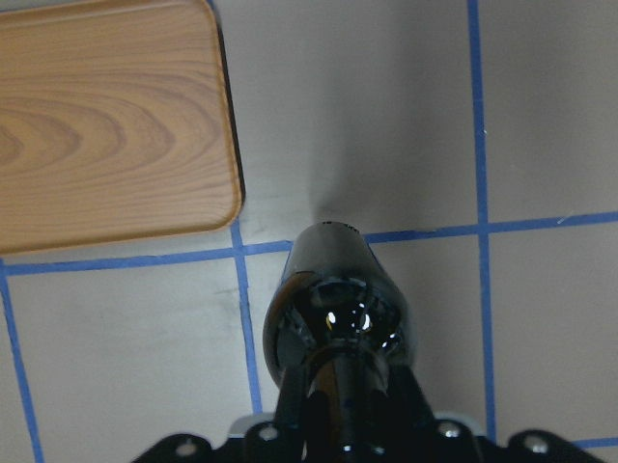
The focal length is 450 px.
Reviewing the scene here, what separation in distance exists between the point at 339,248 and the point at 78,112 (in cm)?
31.1

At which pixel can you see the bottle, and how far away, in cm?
[339,308], 19.3 cm

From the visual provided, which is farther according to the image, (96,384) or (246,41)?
(96,384)

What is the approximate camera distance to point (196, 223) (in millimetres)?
435

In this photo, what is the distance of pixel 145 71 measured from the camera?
0.416 meters

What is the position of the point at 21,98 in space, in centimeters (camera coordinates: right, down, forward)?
(-27.7, -12.5, 42.2)

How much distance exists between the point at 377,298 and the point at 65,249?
36.9 cm

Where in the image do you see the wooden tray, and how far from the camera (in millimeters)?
(106,126), 424 millimeters

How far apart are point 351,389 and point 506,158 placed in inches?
13.79

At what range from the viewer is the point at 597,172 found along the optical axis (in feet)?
1.406

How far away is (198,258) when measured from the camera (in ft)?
1.457

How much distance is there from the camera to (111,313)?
0.453 meters

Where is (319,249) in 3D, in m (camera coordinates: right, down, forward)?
(0.004, 0.011, 0.272)

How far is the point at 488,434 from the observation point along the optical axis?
46.8 centimetres

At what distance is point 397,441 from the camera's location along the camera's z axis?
12.3 centimetres

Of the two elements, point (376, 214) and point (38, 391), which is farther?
point (38, 391)

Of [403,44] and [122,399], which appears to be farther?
[122,399]

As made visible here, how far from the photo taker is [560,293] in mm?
446

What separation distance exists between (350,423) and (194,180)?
341mm
